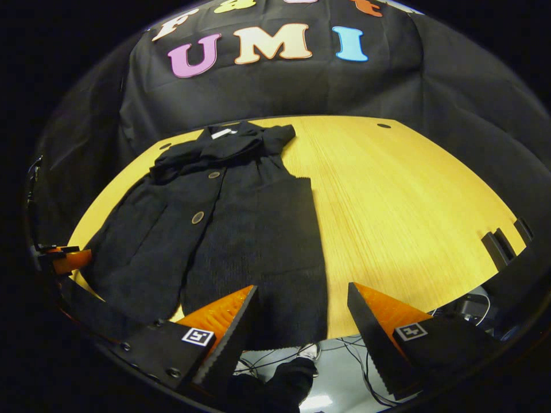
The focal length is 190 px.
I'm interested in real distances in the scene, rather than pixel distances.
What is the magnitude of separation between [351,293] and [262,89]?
98.4 centimetres

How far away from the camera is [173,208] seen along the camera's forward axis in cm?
27.0

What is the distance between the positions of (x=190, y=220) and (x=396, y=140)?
552 mm

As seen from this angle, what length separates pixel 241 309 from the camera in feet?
0.339

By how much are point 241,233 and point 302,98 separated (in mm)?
891

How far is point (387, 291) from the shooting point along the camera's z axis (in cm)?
13.9

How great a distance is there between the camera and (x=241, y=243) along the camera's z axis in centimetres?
20.1

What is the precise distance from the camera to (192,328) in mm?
69

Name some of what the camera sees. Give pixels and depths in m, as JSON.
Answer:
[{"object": "collar", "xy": [232, 137], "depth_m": 0.376}]

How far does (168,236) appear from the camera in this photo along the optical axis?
0.729 feet

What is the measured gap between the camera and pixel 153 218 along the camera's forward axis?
25.7cm

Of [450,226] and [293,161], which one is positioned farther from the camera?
[293,161]

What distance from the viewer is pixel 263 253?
0.618 ft

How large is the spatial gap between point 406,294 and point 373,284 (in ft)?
0.124

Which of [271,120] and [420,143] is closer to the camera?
[420,143]

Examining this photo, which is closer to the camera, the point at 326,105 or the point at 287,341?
the point at 287,341

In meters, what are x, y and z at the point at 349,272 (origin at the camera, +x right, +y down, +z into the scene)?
(0.072, 0.072, 0.165)

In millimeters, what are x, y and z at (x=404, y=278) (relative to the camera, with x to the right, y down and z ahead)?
(129, 80, 144)
